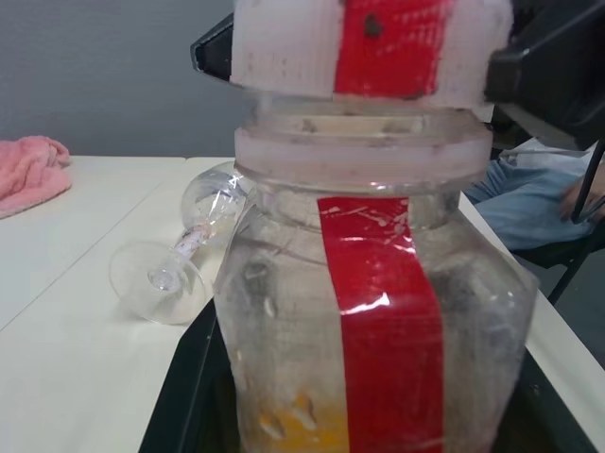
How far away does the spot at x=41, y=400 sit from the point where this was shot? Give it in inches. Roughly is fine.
8 in
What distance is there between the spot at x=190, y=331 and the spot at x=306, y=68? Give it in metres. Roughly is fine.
0.05 m
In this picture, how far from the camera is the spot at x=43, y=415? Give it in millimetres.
207 mm
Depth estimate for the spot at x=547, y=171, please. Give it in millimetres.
964 mm
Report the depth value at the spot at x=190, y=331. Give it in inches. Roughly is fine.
3 in
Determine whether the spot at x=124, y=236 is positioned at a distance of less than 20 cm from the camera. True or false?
false
